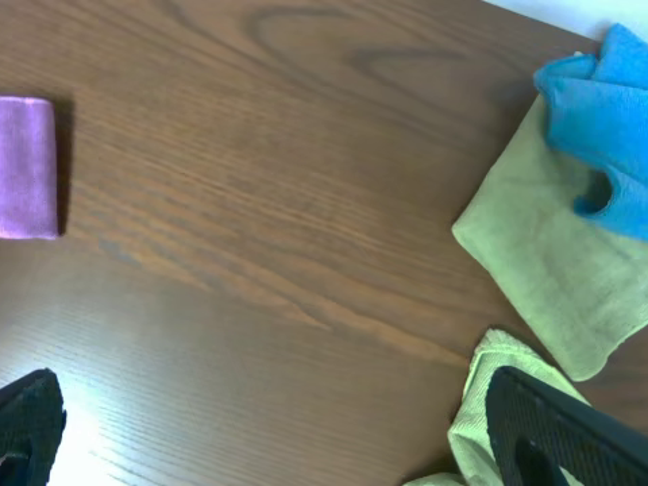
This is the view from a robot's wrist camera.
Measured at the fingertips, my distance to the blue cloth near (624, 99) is 438 mm.
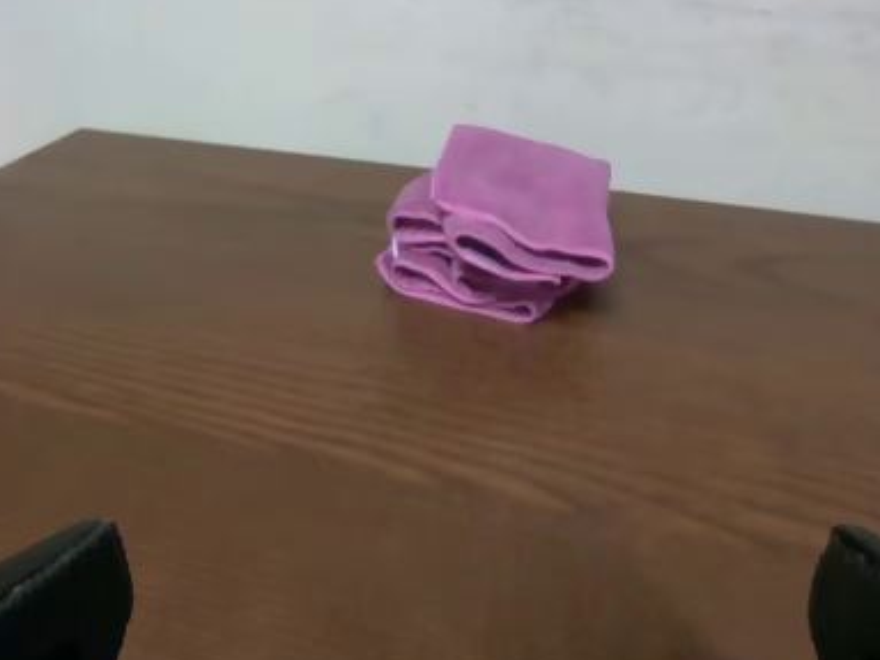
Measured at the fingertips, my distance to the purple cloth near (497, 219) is 328 mm.
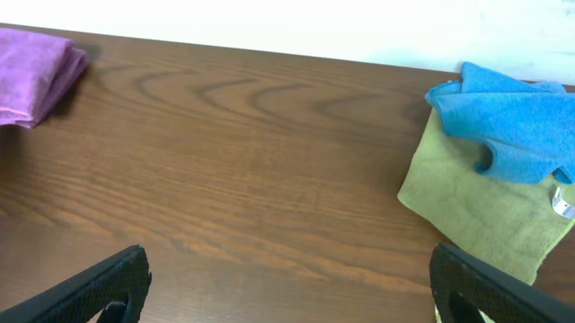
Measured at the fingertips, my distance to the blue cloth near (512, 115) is 434 mm.
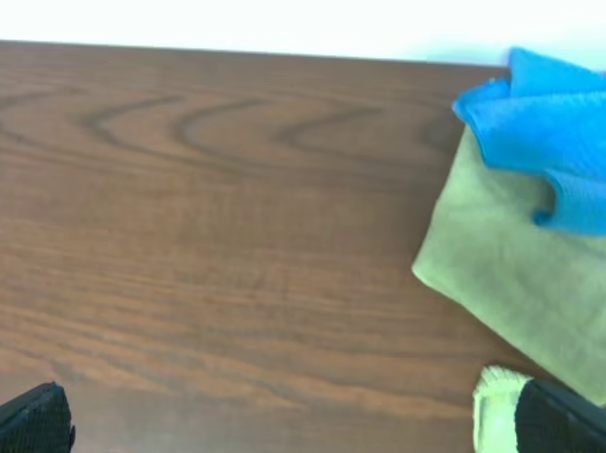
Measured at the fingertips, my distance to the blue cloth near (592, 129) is 411 mm.
